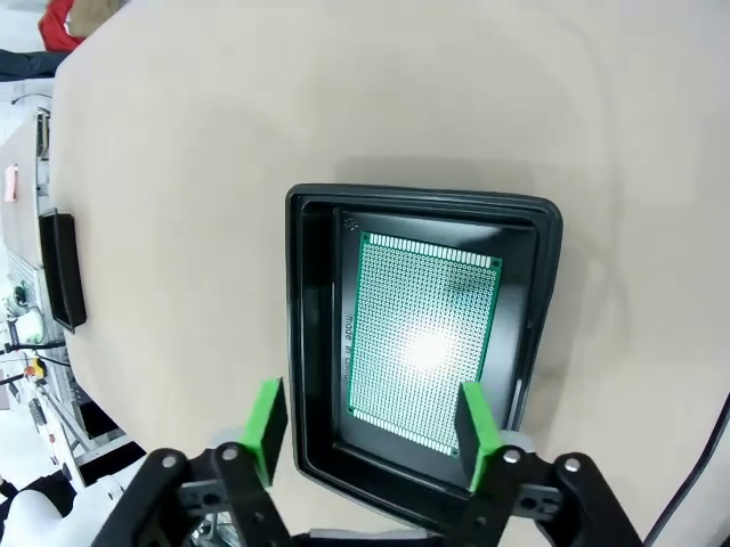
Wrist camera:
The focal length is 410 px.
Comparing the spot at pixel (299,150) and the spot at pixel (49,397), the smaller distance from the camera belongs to the spot at pixel (299,150).
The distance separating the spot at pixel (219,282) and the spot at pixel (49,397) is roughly 96 inches.
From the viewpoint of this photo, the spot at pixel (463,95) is 7 inches away.
